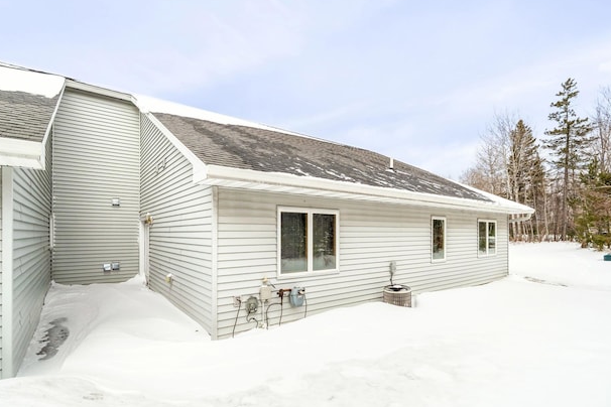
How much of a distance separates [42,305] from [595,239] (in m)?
23.5

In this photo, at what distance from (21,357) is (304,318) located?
3.79m

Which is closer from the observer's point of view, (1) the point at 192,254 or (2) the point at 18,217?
(2) the point at 18,217

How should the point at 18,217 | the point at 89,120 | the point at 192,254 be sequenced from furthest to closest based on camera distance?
the point at 89,120
the point at 192,254
the point at 18,217

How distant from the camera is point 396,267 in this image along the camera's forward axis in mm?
7053

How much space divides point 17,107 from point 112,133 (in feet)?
15.5

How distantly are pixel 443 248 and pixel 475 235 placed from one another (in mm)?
1838

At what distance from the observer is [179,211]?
586cm

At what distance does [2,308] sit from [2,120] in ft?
6.64

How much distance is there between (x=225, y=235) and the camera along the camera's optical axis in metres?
4.61

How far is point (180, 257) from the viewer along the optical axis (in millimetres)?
5837

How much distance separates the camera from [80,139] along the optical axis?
793 centimetres

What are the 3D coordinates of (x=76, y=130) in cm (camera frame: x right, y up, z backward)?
(-602, 192, -787)

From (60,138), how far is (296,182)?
6.81 meters

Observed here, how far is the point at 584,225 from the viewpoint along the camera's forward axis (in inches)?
703

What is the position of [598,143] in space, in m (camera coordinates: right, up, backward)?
(22.86, 4.70, -24.29)

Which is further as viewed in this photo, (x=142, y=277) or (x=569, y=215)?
(x=569, y=215)

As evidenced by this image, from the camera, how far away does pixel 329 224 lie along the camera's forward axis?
19.1ft

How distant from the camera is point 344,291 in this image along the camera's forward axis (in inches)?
238

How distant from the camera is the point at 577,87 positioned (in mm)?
26508

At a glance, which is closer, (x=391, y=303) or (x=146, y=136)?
(x=391, y=303)

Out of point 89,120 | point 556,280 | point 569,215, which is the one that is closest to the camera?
point 89,120

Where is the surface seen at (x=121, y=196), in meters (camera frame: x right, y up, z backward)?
(-5.19, 0.19, -8.50)
